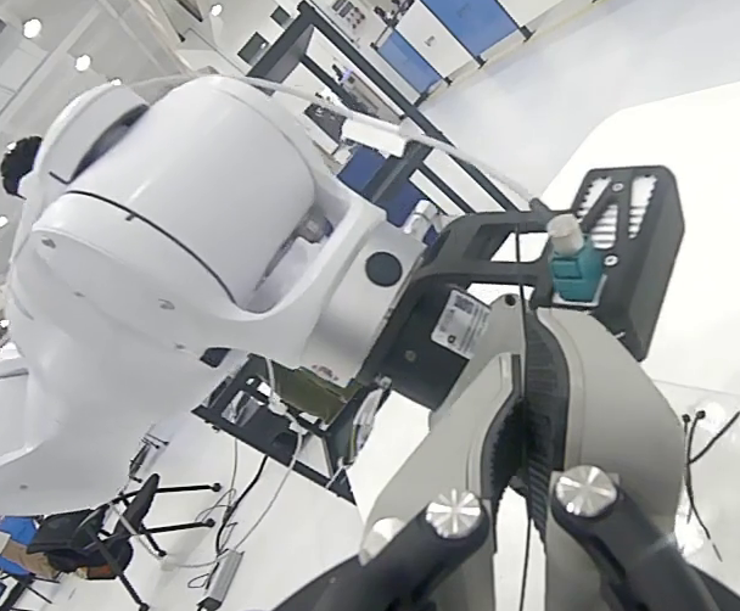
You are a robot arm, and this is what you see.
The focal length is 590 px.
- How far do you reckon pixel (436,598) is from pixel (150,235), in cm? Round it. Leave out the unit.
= 19
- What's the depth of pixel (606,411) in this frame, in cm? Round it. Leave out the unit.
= 9
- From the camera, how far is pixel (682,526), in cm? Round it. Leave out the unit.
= 28
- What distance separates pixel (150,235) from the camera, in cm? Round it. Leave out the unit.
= 23
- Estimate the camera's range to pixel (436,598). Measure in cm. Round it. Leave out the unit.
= 8
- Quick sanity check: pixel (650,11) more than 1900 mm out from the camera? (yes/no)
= Yes.
